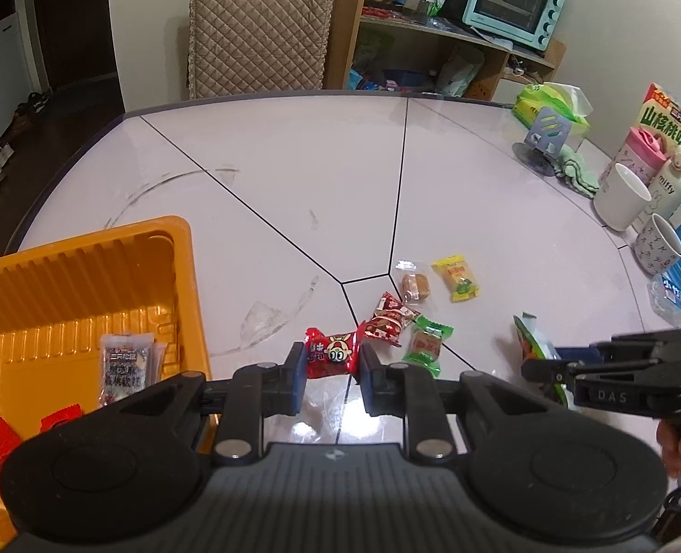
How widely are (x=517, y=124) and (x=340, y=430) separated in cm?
63.9

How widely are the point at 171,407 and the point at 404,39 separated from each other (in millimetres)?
1500

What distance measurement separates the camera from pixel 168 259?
214 mm

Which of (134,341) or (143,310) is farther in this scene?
(143,310)

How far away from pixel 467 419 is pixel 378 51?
1426mm

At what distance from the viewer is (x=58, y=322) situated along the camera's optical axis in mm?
209

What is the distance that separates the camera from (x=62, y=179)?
305 millimetres

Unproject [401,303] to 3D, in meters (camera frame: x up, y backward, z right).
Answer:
(-0.022, -0.276, 0.049)

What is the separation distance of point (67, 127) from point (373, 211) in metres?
2.309

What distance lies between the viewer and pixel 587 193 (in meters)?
0.451

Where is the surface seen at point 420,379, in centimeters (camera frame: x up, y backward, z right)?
(-3.1, -9.8, 2.4)

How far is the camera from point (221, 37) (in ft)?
2.537

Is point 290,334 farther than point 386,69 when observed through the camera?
No

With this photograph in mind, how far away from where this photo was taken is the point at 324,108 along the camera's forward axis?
45.4 centimetres

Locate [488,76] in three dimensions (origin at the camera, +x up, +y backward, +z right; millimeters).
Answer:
(730, -1021, 548)

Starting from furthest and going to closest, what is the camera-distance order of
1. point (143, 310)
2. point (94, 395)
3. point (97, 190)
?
point (97, 190) → point (143, 310) → point (94, 395)

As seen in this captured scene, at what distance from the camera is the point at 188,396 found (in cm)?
8.1

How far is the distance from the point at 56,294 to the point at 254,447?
0.786 feet

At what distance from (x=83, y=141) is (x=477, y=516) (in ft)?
7.198

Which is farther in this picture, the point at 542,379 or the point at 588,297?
the point at 588,297

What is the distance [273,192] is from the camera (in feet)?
1.102

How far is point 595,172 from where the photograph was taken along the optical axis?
21.03 inches

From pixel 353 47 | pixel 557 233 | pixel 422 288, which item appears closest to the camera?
pixel 422 288
